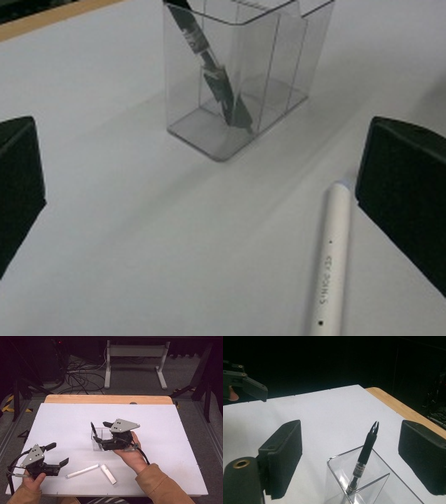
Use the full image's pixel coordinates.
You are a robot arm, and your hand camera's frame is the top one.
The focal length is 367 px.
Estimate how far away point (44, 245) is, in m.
0.213
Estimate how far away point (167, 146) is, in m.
0.279
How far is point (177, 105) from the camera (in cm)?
26.5
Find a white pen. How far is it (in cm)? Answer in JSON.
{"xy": [329, 272], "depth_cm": 18.6}
